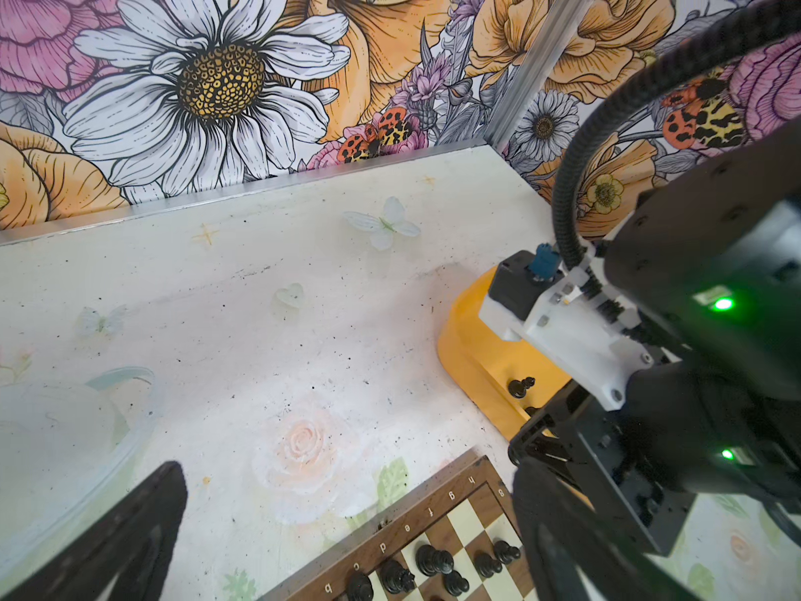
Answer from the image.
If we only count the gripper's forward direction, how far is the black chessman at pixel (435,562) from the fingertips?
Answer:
Close to 3.2 inches.
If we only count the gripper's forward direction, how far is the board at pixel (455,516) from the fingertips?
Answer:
Close to 4.9 inches.
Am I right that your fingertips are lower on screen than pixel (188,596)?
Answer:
No.
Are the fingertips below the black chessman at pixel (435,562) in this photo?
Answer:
No.
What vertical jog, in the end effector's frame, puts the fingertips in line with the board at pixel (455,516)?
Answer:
Move 8.6 inches down.
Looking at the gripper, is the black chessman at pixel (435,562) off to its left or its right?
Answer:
Hmm, right.
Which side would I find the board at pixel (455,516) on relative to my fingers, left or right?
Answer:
My answer: right.
